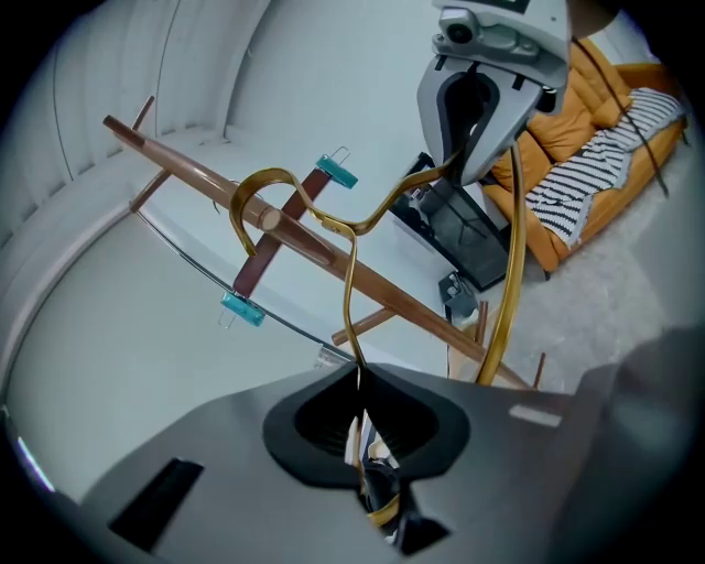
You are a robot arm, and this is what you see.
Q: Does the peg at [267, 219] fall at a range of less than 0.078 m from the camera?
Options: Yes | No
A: No
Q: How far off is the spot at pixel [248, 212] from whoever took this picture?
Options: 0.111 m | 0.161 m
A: 0.161 m
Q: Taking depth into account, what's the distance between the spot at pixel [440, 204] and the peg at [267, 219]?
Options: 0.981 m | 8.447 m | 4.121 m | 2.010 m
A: 0.981 m
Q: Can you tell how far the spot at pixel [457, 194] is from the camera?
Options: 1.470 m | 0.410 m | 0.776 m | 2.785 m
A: 0.776 m
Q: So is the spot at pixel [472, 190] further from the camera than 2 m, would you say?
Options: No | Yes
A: No
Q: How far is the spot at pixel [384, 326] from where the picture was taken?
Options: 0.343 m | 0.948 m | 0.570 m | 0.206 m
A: 0.948 m
